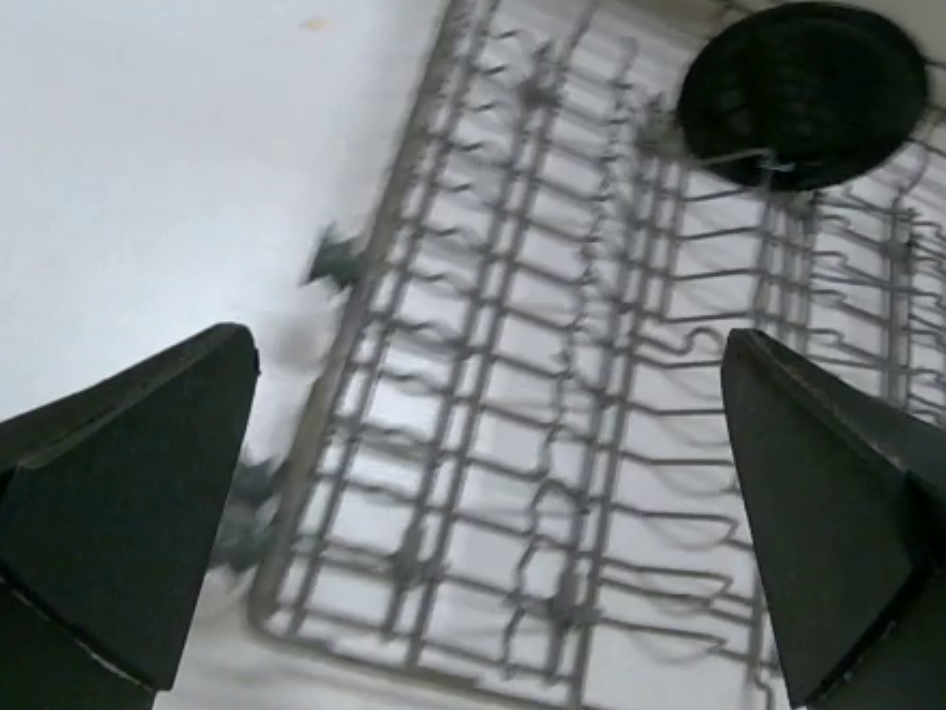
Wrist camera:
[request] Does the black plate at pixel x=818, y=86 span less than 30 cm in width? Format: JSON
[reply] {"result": true}
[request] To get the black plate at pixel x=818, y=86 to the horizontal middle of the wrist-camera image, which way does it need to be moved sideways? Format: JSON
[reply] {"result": "left"}
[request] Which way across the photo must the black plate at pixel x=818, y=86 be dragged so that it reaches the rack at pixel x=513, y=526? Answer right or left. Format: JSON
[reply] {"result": "left"}
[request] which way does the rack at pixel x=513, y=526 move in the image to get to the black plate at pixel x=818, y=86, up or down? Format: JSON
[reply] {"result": "up"}
